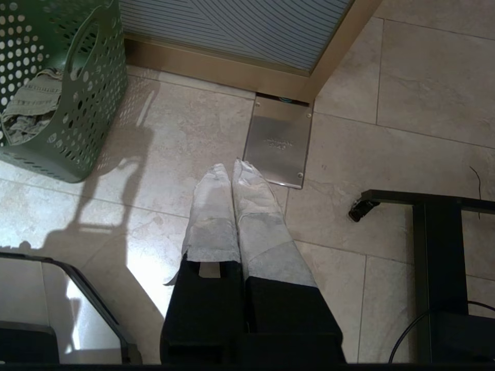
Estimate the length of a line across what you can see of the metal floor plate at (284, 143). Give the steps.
Actual size ≈ 15.6 cm
Endpoints: (247, 135), (307, 148)
Size in pixels = √((307 - 247)² + (148 - 135)²) = 61 px
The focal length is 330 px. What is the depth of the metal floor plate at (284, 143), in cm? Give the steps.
Depth = focal length · actual size / size in pixels = 330 · 15.6 / 61 = 84.4 cm
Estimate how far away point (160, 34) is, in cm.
76.9
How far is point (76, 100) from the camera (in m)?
0.564
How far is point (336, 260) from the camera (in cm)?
75.8
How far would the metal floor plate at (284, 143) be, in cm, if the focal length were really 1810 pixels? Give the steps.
Depth = focal length · actual size / size in pixels = 1810 · 15.6 / 61 = 462.9 cm
